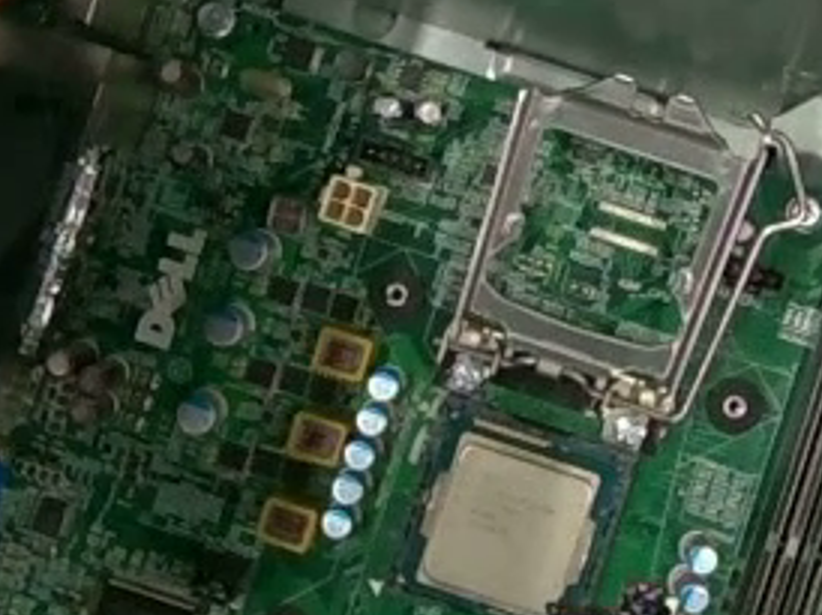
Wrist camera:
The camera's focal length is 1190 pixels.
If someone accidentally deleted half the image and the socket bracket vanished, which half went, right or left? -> Right.
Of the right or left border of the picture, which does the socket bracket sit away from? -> Left.
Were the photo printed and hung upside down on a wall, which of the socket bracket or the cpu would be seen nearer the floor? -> The socket bracket.
